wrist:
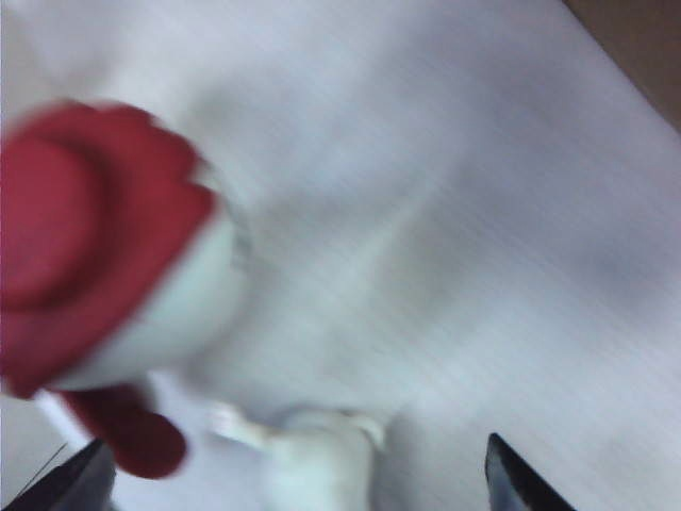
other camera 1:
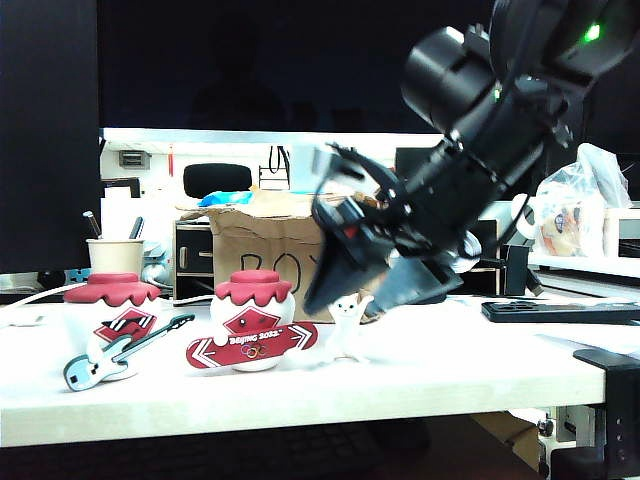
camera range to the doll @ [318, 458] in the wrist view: 0.139 m
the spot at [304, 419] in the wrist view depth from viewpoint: 0.143 m
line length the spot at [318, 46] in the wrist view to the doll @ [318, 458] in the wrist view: 0.145 m
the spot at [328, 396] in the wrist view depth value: 0.144 m
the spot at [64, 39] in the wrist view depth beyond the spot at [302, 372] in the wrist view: 0.062 m
